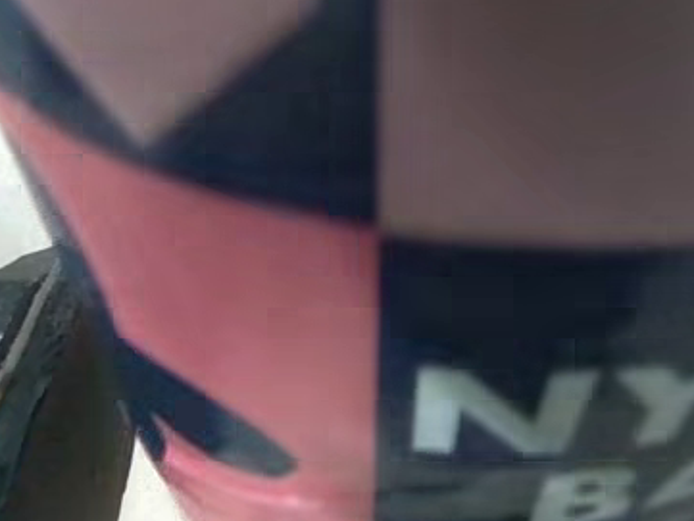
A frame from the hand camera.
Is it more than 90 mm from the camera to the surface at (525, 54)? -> Nope.
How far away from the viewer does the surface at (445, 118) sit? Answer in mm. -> 46 mm.
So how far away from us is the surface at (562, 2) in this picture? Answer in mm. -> 40 mm.
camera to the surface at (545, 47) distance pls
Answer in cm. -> 4.1 cm.
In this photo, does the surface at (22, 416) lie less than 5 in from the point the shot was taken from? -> Yep.
